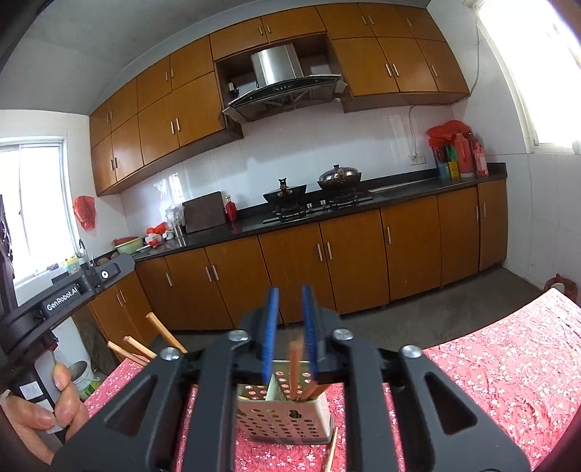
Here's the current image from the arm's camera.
Operator: Which is farther away in this picture, pixel x=364, y=179 or pixel x=118, y=315?
Robot: pixel x=364, y=179
Operator: How far does the camera sit from pixel x=395, y=332 in metres? Digits only.
Robot: 1.15
Operator: how far away is pixel x=450, y=125 from the camera in this shot
(in metres) Digits only.
Robot: 1.38
Operator: pixel x=361, y=296 further than 0.8 m from cam
(yes/no)
Robot: yes
